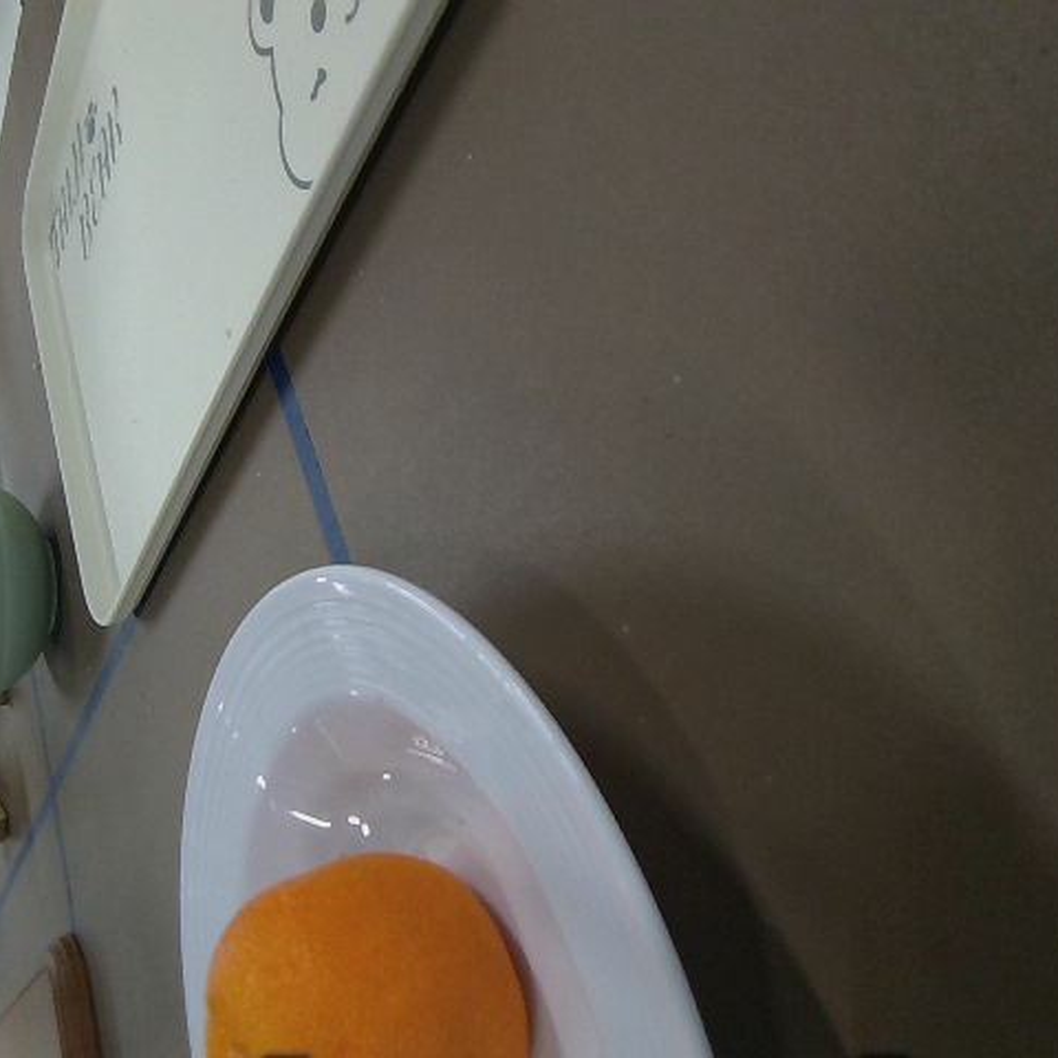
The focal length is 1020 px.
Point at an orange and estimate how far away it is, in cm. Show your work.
Pixel: (369, 957)
Edges: (214, 955), (510, 955)
Size in pixels = 510 − 214 = 296 px
Physical size ≈ 6.4 cm
Distance = focal length × physical size ÷ size in pixels = 1020 × 6.4 ÷ 296 = 22.1 cm
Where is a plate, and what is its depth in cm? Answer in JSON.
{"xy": [364, 721], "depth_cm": 23.6}
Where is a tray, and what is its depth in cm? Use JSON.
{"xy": [208, 131], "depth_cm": 36.3}
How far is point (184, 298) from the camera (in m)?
0.389
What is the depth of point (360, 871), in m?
0.223
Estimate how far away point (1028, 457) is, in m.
0.135
